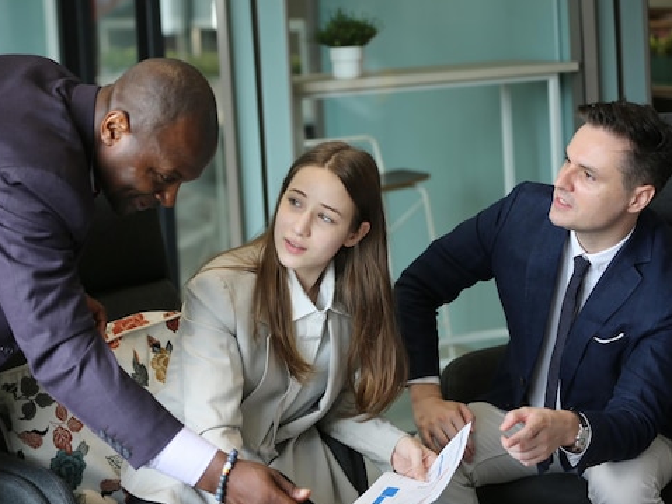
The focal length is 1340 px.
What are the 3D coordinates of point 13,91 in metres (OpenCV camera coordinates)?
(-0.51, -0.25, 2.13)

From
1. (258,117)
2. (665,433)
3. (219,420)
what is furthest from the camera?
(258,117)

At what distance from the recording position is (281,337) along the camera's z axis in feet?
8.64

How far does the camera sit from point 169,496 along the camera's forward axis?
2.56m

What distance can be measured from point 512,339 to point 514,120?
207cm

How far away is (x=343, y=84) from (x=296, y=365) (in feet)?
7.25

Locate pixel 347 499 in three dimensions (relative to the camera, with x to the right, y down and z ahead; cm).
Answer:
(2, 50, 272)

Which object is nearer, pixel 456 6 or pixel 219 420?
pixel 219 420

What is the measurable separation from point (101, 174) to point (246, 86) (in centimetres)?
247

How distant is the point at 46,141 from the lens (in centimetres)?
203

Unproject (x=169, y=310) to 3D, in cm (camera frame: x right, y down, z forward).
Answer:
(-38, 13, 305)

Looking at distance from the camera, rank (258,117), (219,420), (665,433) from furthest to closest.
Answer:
(258,117)
(665,433)
(219,420)

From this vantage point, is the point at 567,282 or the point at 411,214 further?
the point at 411,214

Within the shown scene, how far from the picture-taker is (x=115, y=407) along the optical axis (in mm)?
2053

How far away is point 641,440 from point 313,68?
7.52 feet

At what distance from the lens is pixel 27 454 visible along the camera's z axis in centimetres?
263

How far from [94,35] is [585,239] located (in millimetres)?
3467

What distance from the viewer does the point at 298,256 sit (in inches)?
103

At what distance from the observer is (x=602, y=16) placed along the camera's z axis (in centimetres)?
500

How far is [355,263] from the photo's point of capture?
108 inches

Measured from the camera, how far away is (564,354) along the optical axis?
291 centimetres

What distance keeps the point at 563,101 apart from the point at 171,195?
3.08 meters

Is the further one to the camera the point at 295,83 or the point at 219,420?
the point at 295,83
